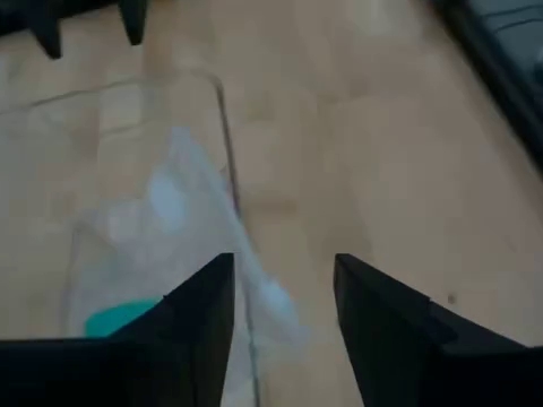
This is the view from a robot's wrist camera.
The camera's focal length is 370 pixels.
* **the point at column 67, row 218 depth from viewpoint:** 30.5 cm
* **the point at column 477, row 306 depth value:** 23.2 cm
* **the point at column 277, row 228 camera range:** 27.5 cm
